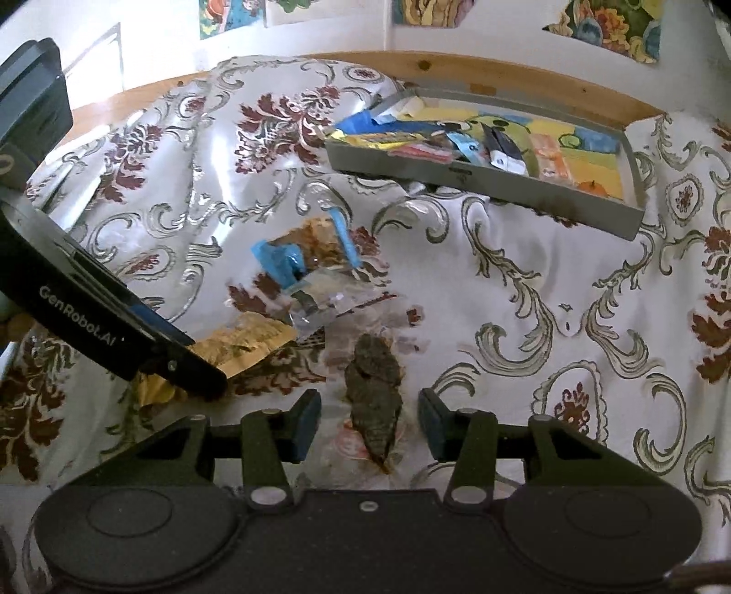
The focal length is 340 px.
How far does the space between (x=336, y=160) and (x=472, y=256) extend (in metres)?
0.204

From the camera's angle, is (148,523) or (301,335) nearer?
(148,523)

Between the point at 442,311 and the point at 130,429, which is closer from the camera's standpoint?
the point at 130,429

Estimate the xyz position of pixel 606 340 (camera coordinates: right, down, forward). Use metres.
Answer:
(0.177, 0.019, 0.210)

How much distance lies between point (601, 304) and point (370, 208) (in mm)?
220

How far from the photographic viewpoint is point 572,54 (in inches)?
15.56

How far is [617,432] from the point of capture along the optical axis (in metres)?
0.159

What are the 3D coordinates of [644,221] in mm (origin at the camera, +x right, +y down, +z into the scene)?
(282, -96, 257)

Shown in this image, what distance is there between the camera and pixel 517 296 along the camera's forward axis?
0.848 ft

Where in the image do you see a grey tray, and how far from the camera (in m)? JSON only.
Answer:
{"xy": [493, 182], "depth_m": 0.286}

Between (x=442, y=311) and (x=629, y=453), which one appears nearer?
(x=629, y=453)

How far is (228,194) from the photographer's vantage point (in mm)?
345

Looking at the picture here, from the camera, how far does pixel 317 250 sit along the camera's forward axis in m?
0.299

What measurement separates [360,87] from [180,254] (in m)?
0.356

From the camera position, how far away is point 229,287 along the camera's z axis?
26.8 cm

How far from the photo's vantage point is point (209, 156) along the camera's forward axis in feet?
1.133

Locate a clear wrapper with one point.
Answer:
(374, 393)

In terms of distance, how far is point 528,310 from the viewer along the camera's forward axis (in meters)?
0.247

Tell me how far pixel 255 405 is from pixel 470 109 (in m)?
0.508
